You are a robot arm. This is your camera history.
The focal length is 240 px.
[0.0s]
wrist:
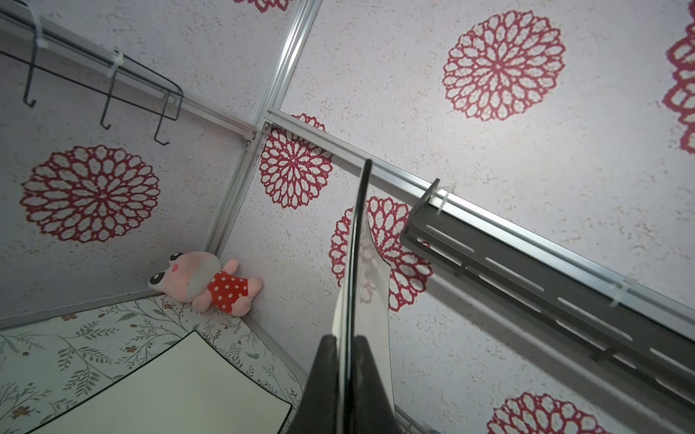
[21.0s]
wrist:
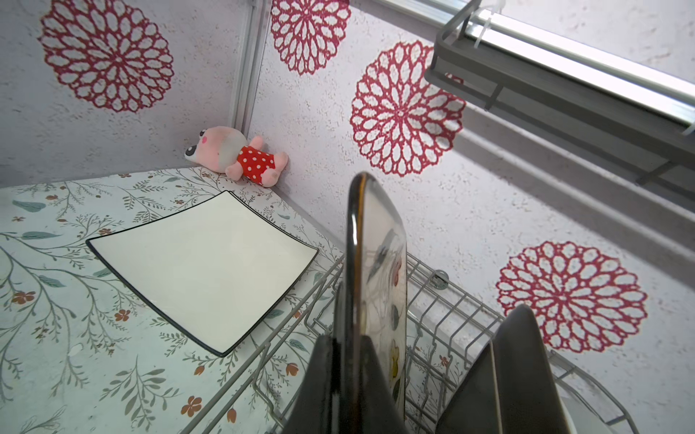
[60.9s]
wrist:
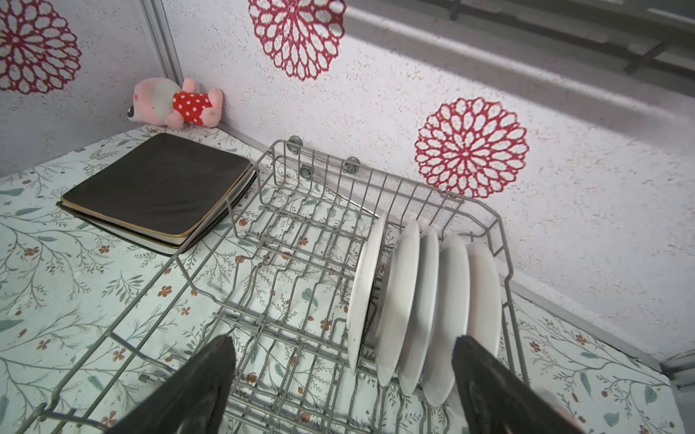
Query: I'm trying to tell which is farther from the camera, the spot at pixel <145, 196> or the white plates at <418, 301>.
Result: the spot at pixel <145, 196>
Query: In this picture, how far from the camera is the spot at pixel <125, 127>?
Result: about 62.6 centimetres
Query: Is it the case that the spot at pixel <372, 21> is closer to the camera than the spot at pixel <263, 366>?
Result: no
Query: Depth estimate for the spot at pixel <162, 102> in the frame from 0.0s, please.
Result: about 42.9 centimetres
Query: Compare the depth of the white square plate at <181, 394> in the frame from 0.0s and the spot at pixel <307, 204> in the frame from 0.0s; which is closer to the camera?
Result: the white square plate at <181, 394> in the frame from 0.0s
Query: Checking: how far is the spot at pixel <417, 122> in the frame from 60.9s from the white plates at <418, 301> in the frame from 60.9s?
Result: about 30.1 centimetres
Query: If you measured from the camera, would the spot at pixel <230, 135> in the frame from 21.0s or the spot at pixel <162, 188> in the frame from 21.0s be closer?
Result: the spot at pixel <162, 188> in the frame from 21.0s
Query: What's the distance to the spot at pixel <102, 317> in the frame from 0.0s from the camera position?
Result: about 40.4 centimetres
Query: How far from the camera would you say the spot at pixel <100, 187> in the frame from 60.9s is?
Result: about 38.2 centimetres
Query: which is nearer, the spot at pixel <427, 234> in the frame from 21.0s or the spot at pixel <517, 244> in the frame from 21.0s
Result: the spot at pixel <517, 244> in the frame from 21.0s
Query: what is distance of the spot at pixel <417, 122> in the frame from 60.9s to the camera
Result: about 41.9 centimetres
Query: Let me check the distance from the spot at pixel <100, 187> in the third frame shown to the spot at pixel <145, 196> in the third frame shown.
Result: about 7.0 centimetres
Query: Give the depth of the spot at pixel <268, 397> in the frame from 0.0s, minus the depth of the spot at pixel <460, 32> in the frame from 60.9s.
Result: 5.8 centimetres
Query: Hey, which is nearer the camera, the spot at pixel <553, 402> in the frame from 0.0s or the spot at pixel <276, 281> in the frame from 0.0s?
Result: the spot at pixel <553, 402> in the frame from 0.0s
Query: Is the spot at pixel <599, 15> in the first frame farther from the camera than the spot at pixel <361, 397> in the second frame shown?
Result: yes
